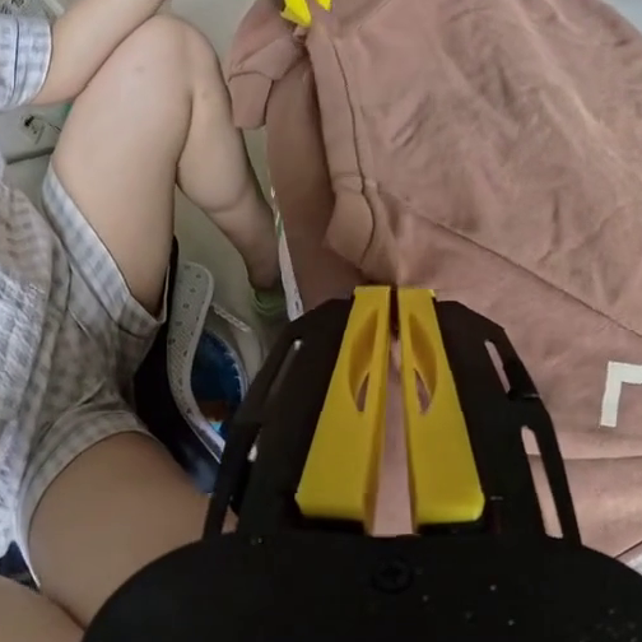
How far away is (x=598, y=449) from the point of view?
0.164m

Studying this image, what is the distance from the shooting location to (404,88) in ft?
0.842

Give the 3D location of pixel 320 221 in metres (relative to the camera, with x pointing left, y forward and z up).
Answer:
(0.002, 0.256, 0.073)

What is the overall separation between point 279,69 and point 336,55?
0.225 feet

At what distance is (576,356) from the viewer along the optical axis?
179mm

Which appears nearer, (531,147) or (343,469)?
(343,469)

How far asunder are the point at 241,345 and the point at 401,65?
2.371 ft

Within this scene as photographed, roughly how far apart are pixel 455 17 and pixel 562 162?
0.215m

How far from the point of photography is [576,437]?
0.169m

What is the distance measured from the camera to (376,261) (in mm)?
229

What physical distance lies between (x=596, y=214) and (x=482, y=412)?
0.217 meters

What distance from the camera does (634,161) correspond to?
0.617 feet

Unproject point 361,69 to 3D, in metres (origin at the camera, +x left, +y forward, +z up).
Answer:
(-0.027, 0.272, 0.226)

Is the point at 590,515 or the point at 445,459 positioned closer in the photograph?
the point at 445,459

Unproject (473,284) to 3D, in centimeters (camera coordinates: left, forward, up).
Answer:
(-9.5, 20.7, 2.2)

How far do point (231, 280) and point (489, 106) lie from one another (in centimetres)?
76.3

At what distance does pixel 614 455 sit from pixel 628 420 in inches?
0.92

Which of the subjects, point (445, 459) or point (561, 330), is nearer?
point (445, 459)

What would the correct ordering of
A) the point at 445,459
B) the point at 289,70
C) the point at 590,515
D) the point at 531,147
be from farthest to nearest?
the point at 289,70
the point at 531,147
the point at 590,515
the point at 445,459

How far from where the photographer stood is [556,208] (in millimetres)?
201

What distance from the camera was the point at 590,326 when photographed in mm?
179

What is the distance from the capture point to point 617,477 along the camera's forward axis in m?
0.157

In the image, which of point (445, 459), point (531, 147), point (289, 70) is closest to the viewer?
point (445, 459)
